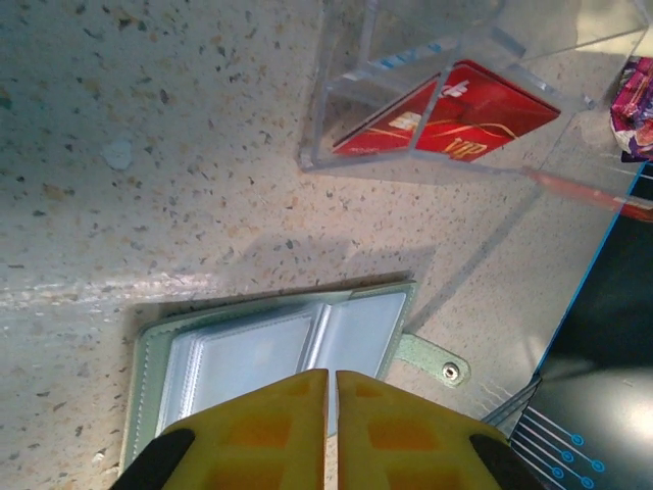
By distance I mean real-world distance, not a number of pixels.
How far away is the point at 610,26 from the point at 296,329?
282mm

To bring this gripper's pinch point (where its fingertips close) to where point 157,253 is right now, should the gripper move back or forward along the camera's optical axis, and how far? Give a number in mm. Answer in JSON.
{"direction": "forward", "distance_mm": 32}

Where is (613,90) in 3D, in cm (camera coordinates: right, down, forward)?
(24.8, -13.3, 34.0)

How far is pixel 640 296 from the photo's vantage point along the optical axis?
1.950ft

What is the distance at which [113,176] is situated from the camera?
108 mm

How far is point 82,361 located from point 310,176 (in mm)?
100

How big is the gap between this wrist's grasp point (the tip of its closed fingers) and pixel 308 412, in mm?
25

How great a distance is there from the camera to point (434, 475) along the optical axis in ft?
0.19

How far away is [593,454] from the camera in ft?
2.09

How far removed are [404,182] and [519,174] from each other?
0.13 m

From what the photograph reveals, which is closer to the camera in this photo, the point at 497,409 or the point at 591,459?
the point at 497,409

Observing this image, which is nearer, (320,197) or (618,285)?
(320,197)

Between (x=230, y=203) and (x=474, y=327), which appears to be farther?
(x=474, y=327)

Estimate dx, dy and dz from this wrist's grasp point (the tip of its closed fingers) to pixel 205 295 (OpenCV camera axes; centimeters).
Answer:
(-4.5, -1.6, 5.1)

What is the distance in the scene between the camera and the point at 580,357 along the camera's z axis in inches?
25.58

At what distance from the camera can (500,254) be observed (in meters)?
0.32

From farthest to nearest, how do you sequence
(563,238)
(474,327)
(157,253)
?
(563,238) → (474,327) → (157,253)

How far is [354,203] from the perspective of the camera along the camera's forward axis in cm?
17.8

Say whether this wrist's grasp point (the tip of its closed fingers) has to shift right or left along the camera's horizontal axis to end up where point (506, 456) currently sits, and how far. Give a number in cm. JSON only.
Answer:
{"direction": "right", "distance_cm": 2.5}

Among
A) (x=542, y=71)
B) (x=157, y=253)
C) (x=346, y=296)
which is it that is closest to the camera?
(x=157, y=253)

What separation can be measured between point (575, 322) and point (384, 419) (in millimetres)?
716

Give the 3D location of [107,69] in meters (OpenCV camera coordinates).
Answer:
(-0.054, -0.043, 0.097)

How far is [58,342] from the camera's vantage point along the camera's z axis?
0.380ft

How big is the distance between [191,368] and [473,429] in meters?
0.11

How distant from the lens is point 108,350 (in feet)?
0.42

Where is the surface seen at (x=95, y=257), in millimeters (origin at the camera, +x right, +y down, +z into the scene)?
(-66, 4, 113)
